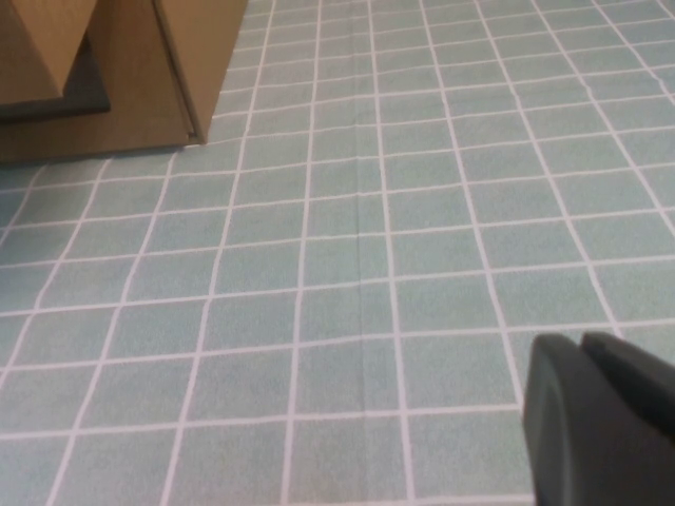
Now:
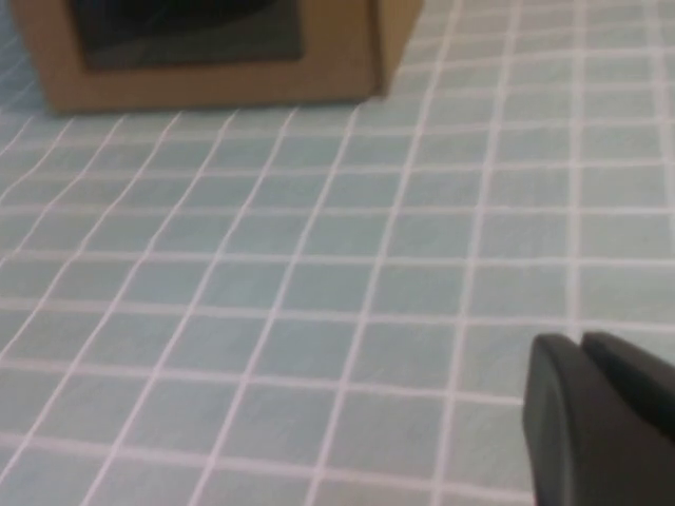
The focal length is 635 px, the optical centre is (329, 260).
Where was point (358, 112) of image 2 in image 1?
[176, 158]
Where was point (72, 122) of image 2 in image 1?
out of view
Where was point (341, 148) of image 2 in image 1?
[162, 192]
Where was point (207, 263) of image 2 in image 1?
[23, 319]
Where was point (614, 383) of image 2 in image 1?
on the gripper
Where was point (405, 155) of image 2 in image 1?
[228, 195]
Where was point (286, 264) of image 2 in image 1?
[111, 311]
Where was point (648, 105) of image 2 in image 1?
[439, 138]
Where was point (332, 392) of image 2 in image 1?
[171, 432]
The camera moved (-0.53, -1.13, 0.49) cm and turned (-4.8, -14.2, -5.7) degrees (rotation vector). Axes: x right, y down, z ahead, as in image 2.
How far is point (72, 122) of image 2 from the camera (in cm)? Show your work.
Same point in image 1: out of view, so can't triangulate
Depth by eye ≈ 53.4 cm
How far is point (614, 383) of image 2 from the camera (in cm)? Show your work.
Same point in image 1: it moves with the camera, so can't triangulate
Depth by eye ≈ 8.6 cm
